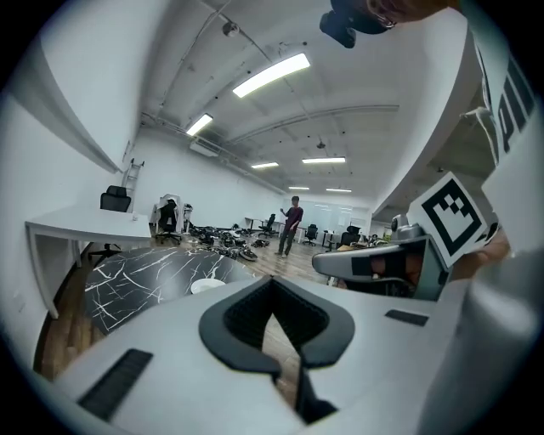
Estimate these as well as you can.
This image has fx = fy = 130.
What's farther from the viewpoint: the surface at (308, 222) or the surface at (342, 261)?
surface at (308, 222)
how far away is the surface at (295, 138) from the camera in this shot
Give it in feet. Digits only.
12.2
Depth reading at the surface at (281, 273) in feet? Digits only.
7.7
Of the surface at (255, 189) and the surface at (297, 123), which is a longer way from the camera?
surface at (255, 189)
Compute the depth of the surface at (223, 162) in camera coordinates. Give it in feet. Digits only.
15.6
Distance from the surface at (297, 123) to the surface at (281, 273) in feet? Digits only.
11.5
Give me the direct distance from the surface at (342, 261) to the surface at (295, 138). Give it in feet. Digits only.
14.6
